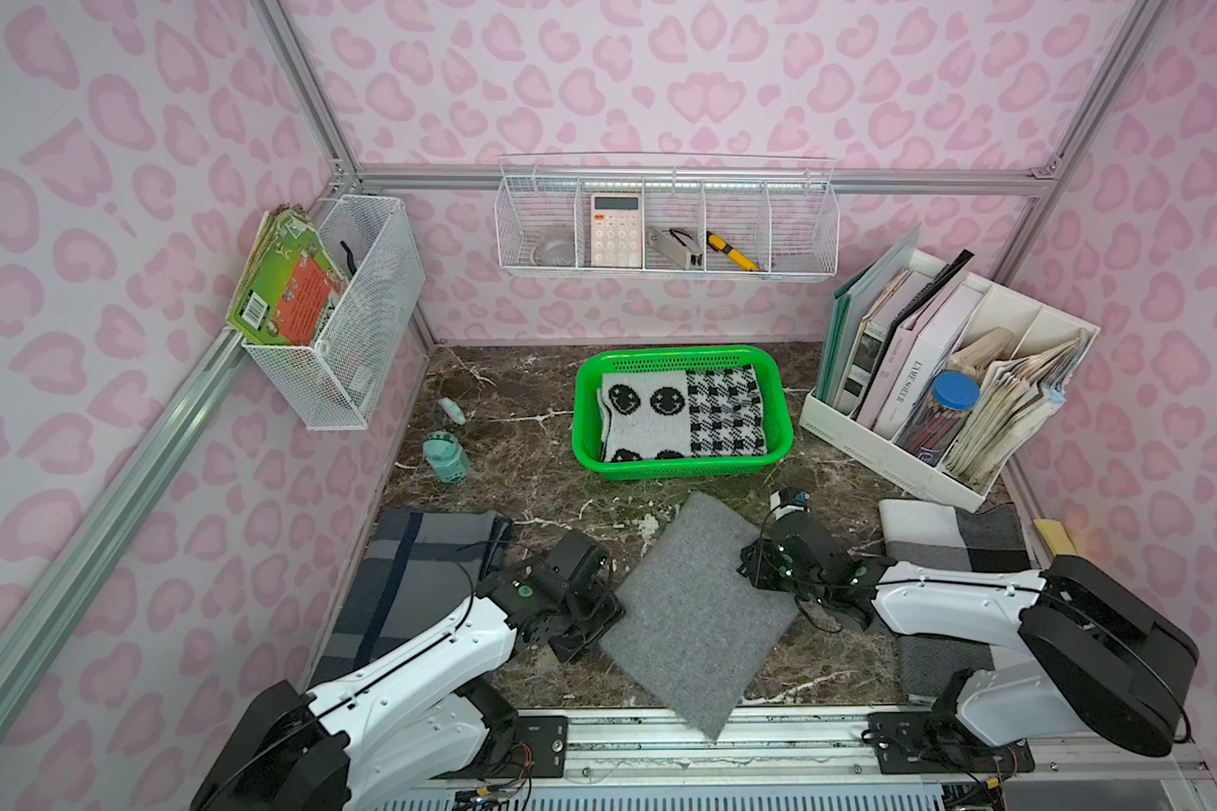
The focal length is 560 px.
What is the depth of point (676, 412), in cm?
105.1
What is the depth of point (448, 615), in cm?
55.5
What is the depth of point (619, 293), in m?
1.18
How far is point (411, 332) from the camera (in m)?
1.22
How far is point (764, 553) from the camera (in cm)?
79.3
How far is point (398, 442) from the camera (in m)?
1.11
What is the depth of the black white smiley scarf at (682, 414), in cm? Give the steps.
Physical size: about 29.2 cm
Edge pixels: (600, 418), (763, 409)
Apparent size = sqrt((763 - 600)^2 + (418 - 409)^2) = 163 px
Distance from the camera = focal length * physical size / apparent size = 560 * 29.2 / 163 = 100.3 cm
